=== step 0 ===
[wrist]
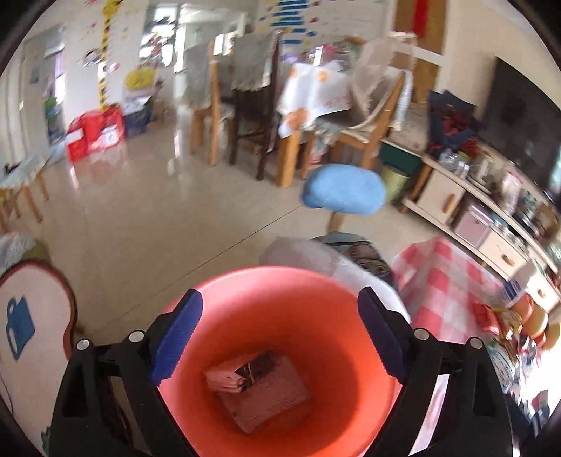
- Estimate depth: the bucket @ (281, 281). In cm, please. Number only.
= 21.0
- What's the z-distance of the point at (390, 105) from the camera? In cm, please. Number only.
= 90.3
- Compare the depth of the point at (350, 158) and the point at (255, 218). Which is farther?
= point at (350, 158)
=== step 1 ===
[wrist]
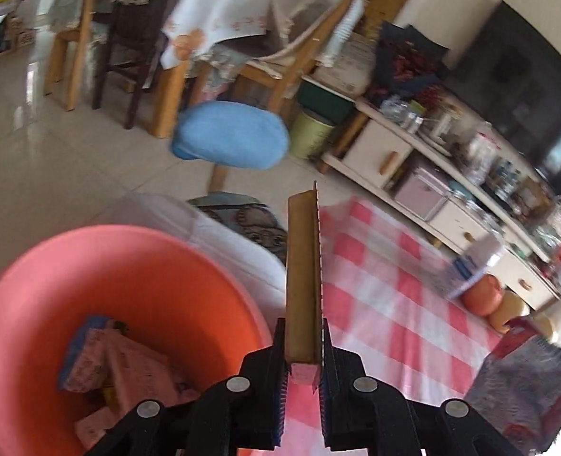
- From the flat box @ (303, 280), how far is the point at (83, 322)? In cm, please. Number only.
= 26.1
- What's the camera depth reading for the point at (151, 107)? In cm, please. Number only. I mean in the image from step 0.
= 215.6
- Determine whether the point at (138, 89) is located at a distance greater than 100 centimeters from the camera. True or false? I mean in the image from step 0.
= true
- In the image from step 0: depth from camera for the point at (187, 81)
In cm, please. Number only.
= 115.3
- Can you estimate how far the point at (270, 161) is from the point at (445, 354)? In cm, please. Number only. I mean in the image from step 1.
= 53.1
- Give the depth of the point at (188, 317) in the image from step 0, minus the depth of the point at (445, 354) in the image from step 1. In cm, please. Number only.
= -23.9
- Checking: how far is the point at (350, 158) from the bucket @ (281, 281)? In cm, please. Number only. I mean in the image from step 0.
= 172.7
